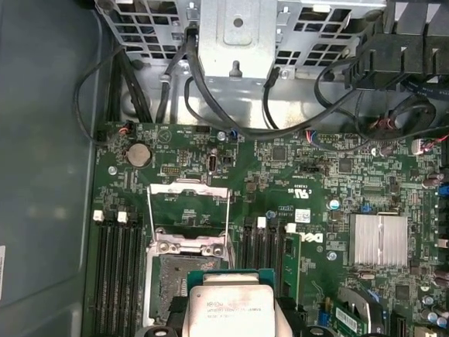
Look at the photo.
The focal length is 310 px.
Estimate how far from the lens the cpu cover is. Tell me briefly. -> I'd estimate 25.8 cm.
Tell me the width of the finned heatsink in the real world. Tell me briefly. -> Somewhere near 4.7 cm.
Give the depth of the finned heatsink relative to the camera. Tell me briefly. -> That's 25.3 cm.
